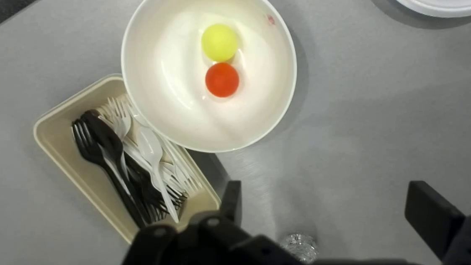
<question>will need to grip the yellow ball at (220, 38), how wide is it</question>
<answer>3.9 cm</answer>
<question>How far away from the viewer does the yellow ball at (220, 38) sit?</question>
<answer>33.8 cm</answer>
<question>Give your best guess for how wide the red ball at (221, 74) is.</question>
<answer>3.9 cm</answer>
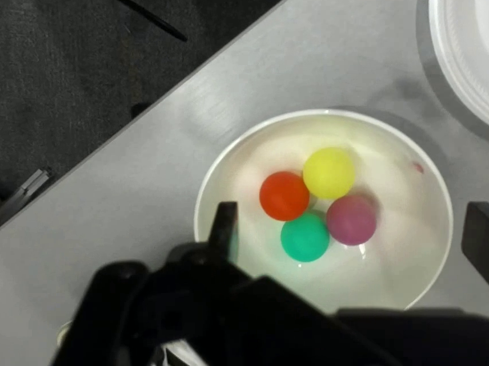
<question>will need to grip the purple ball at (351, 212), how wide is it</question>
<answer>3.8 cm</answer>
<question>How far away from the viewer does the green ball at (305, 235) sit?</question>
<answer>32.6 cm</answer>
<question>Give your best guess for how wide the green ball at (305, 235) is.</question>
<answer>3.7 cm</answer>
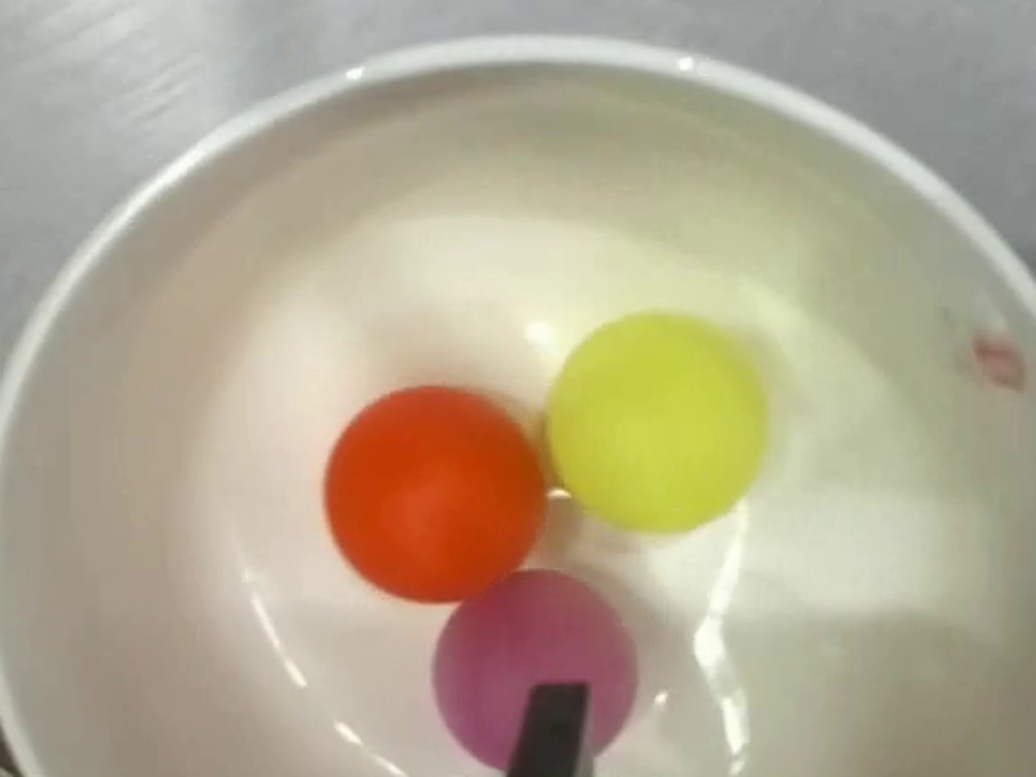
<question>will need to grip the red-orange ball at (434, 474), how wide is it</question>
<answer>3.7 cm</answer>
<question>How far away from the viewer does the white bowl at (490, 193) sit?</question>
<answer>23.0 cm</answer>
